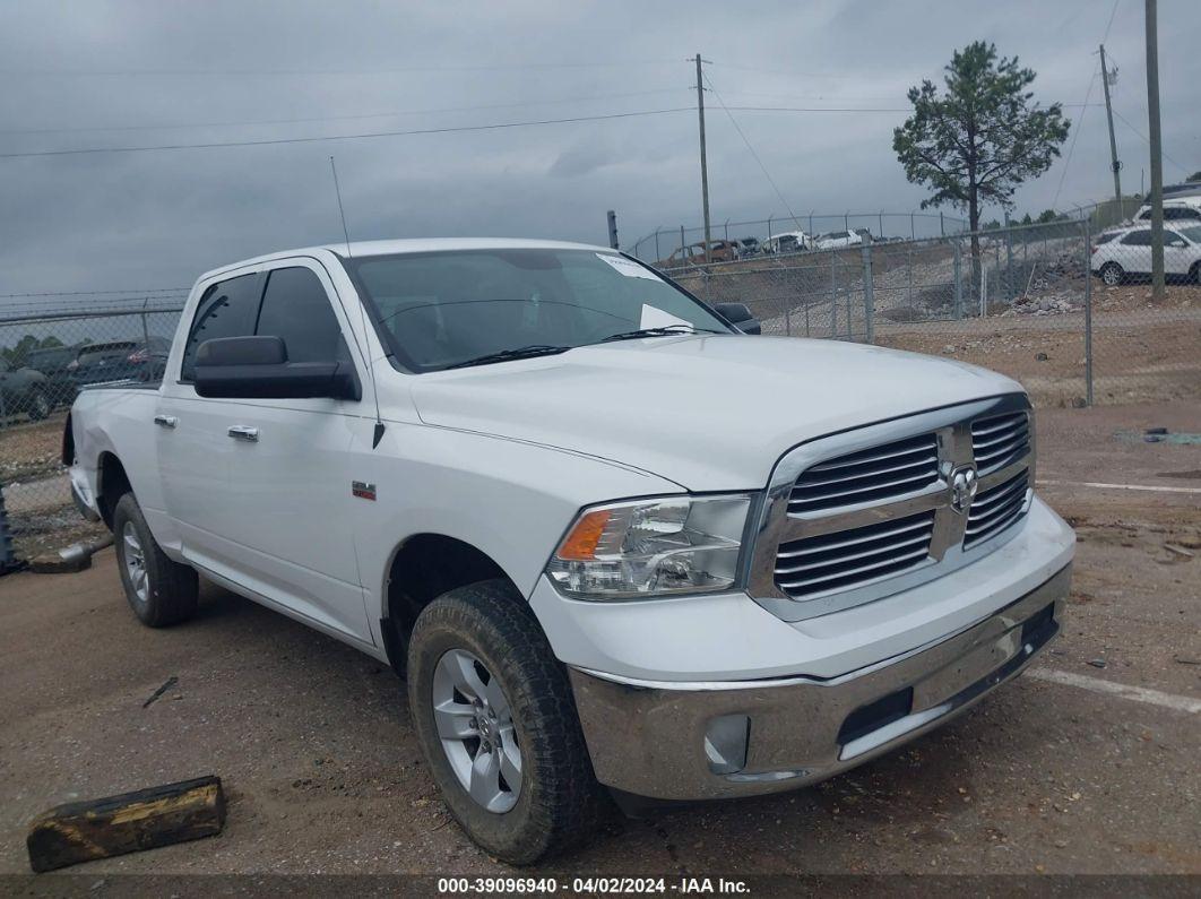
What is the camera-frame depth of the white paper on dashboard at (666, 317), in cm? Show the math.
Opposite edges: (640, 314), (693, 330)
True size across the view ≈ 23.5 cm
Size in the image = √((693 − 640)² + (330 − 314)²) = 55 px
Focal length ≈ 1020 px
Distance = focal length × true size ÷ size in the image = 1020 × 23.5 ÷ 55 = 435.8 cm
